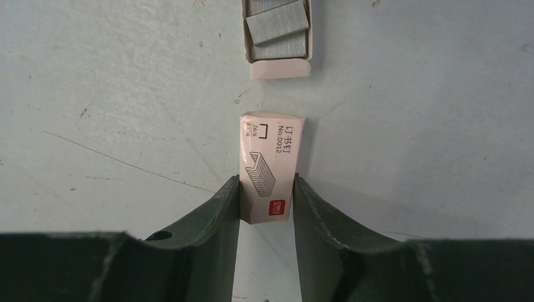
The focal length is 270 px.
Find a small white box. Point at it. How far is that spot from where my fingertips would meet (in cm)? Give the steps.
Where the fingertips would meet: pixel (266, 182), depth ~ 14.9 cm
Small white box: pixel (271, 130), depth ~ 12.4 cm
Ahead = object depth - fingertip depth = 12.4 - 14.9 = -2.5 cm
Right of the fingertips ~ 0.3 cm
Down from the fingertips ~ -2.6 cm
Straight-line distance = sqrt(ahead**2 + right**2 + down**2) = sqrt((-2.5)**2 + 0.3**2 + (-2.6)**2) = 3.6 cm
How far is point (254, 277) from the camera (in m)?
0.171
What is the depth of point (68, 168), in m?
0.158
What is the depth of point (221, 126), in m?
0.148
